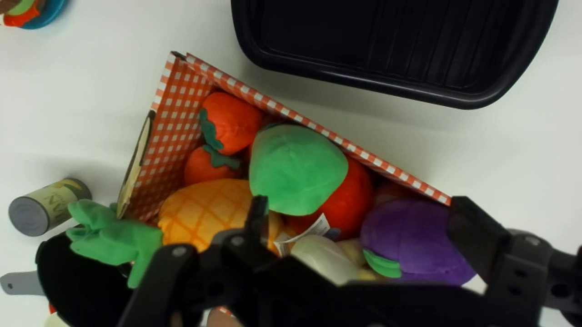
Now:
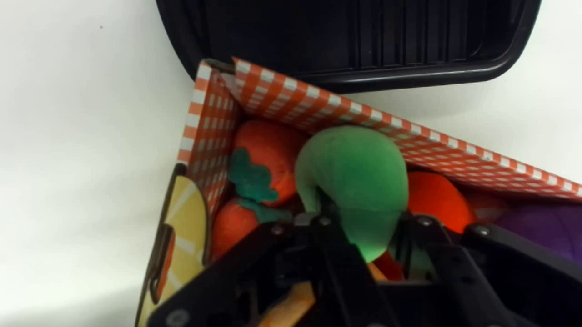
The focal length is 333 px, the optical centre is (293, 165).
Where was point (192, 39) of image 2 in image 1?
[246, 16]
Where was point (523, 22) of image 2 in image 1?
[512, 70]
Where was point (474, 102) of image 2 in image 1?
[458, 125]
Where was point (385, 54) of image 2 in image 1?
[391, 64]
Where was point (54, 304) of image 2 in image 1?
[118, 164]
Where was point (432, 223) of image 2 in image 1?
on the gripper
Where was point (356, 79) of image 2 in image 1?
[354, 76]
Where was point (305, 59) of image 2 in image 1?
[327, 51]
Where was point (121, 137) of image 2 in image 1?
hidden
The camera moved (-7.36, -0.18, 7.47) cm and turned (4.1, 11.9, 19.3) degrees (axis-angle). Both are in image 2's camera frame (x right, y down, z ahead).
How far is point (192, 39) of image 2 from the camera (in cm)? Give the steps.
Same point in image 1: (246, 16)
Lens distortion: small
Without the rotation = (246, 16) rotated by (-4.1, -11.9, -19.3) degrees = (130, 71)
Parallax in x = 130 - 192 = -62 px
Pixels from centre = 130 - 293 = -163 px
Depth = (focal length × move right - pixels from centre × move ahead) / parallax = (333 × (-7.36) - (-163) × 7.47) / (-62) = (-2450.88 - (-1217.61)) / (-62) = -1233.27 / (-62) = 19.9 cm
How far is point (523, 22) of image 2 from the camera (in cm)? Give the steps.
Same point in image 1: (512, 70)
Lens distortion: small
Without the rotation = (512, 70) rotated by (-4.1, -11.9, -19.3) degrees = (388, 54)
Parallax in x = 388 - 523 = -135 px
Pixels from centre = 388 - 293 = 95 px
Depth = (focal length × move right - pixels from centre × move ahead) / parallax = (333 × (-7.36) - 95 × 7.47) / (-135) = (-2450.88 - 709.65) / (-135) = -3160.53 / (-135) = 23.4 cm
